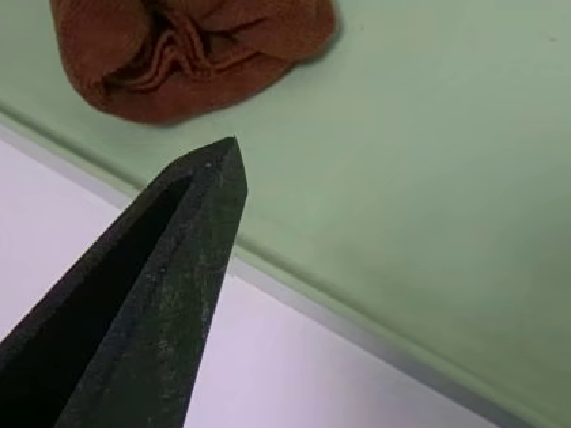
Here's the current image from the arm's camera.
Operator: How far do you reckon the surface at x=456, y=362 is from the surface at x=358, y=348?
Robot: roughly 3 cm
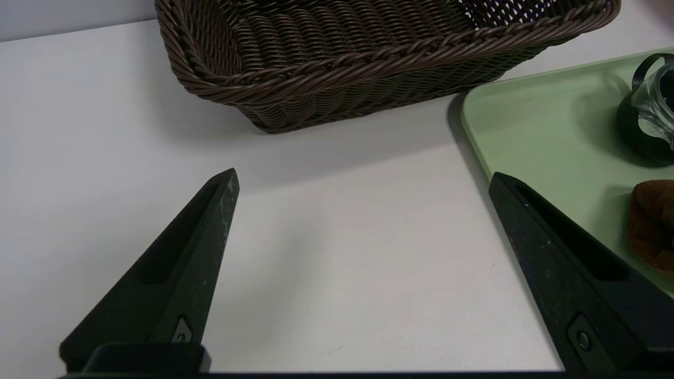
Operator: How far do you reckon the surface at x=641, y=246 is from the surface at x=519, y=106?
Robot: roughly 14 cm
